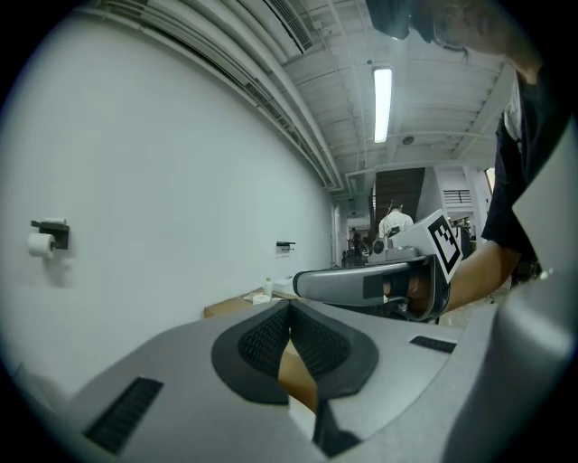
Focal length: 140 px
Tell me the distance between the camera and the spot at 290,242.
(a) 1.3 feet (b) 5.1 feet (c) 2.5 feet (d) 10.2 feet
b

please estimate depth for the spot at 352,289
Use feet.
0.3 feet

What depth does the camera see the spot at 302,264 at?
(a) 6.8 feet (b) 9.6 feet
a

